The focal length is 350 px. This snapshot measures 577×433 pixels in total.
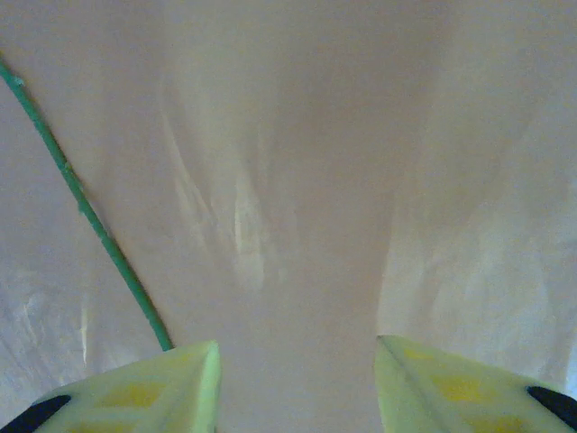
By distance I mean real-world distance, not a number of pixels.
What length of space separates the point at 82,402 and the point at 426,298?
12.4cm

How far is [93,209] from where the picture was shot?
0.602ft

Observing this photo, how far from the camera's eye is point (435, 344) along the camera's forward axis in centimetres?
14.8

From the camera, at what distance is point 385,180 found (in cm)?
13.5

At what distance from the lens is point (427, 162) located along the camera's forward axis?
0.129m

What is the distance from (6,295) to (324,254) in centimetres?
21.9

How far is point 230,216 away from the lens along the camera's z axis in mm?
161

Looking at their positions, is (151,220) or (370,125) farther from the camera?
(151,220)

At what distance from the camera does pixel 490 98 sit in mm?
117

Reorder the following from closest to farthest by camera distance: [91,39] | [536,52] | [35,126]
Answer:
1. [536,52]
2. [91,39]
3. [35,126]

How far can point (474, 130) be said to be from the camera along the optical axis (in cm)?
12.1

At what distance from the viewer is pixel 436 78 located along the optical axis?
0.120 m

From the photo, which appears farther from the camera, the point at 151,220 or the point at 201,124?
the point at 151,220

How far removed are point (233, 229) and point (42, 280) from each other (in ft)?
0.460

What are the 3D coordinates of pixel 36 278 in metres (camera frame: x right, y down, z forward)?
(-0.157, 0.038, 0.214)

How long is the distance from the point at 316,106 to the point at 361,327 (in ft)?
0.318

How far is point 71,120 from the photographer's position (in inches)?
6.77

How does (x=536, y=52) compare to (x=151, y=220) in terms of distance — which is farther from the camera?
(x=151, y=220)

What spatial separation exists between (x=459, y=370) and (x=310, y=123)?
10.0cm

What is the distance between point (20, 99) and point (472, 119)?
0.210 m

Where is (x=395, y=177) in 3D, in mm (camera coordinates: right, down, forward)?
(40, -15, 134)

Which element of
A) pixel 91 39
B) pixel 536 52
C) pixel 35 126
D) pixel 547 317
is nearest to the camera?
pixel 536 52

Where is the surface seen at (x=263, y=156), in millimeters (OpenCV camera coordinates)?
(-12, -25, 148)
